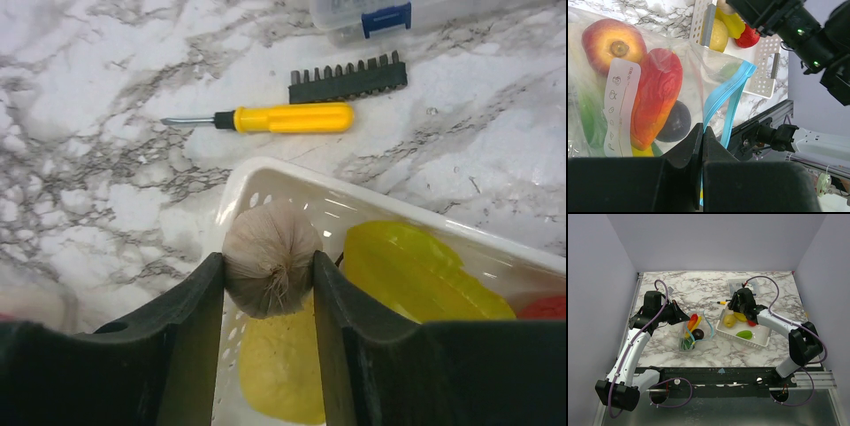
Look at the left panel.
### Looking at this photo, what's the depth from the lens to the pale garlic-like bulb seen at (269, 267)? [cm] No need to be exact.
Its depth is about 13 centimeters.

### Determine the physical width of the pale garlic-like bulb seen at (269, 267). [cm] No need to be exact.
Maybe 3 centimeters.

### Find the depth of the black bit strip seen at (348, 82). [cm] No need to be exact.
Its depth is about 23 centimeters.

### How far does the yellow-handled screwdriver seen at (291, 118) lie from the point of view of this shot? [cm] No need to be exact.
Estimated at 23 centimeters.

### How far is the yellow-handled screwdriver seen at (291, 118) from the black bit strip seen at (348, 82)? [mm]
roughly 44 millimeters

